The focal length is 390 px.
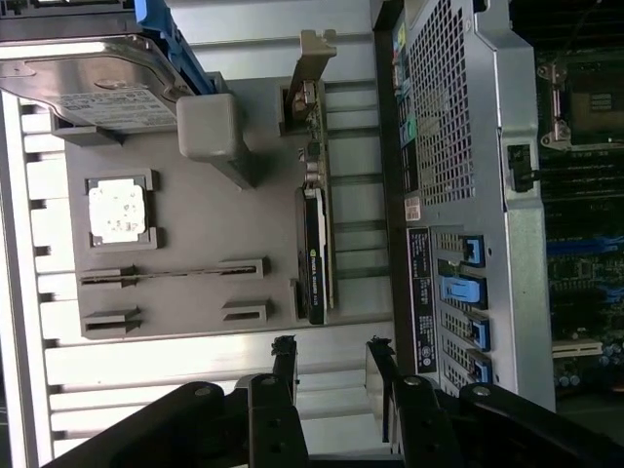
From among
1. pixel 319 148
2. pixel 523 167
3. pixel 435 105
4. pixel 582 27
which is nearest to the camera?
pixel 523 167

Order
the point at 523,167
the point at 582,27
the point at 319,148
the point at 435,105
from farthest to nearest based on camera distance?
the point at 582,27, the point at 319,148, the point at 435,105, the point at 523,167

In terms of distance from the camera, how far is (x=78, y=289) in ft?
0.969

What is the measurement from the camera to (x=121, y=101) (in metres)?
0.236

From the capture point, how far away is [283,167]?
1.045 feet

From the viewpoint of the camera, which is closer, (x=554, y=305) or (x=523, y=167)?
(x=523, y=167)

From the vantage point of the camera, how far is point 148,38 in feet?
0.564

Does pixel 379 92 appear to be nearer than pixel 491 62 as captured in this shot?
No

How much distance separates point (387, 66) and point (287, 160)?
10.9cm

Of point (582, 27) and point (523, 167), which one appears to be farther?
point (582, 27)

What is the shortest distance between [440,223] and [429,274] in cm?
8.5

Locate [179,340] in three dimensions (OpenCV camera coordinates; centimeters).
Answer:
(-11.2, 8.7, 32.8)

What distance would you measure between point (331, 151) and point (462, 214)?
0.152 m

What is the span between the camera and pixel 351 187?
0.327m

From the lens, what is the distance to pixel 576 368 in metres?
0.309

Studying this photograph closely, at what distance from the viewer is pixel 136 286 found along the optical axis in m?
0.318

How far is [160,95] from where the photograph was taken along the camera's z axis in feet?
0.755

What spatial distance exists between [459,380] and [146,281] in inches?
10.06

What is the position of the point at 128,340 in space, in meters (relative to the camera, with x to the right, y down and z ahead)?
(-0.157, 0.088, 0.328)

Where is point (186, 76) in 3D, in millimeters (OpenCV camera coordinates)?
(-71, -93, 219)

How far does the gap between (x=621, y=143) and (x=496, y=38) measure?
0.222 m

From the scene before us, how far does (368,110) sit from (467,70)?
0.150m

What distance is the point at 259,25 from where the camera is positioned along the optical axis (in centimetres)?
32.2
